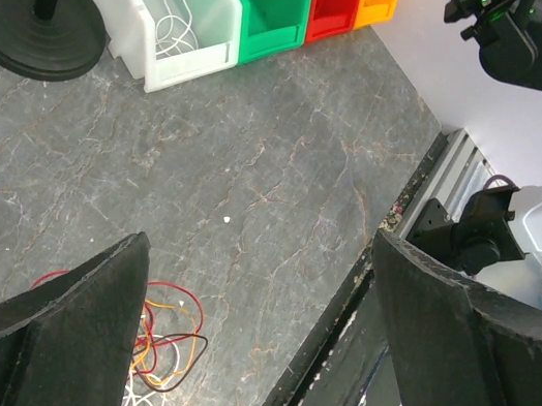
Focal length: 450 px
### The point at <379, 272> and the point at <207, 192>: which of them is farther from the lens? Answer in a sentence.
That would be the point at <207, 192>.

### Find the distance between the point at <324, 168> and the point at <173, 21>. (in m) Answer in a sentence.
I get 0.251 m.

### Does the point at <509, 18> appear deeper in the image than the point at <173, 21>?
Nope

### When you look at this picture and think about how far things are from the camera, which would you say is nearer, the point at <372, 281> or the point at <505, 137>? Tell me briefly.
The point at <372, 281>.

### how far away is the point at <324, 168> from the camera in this shot
(in m) Tell me briefly.
Roughly 0.567 m from the viewpoint.

### What is the true 3D distance from the point at <505, 137> to the point at <372, 281> in m? Tell me briefly.
Close to 0.421 m.

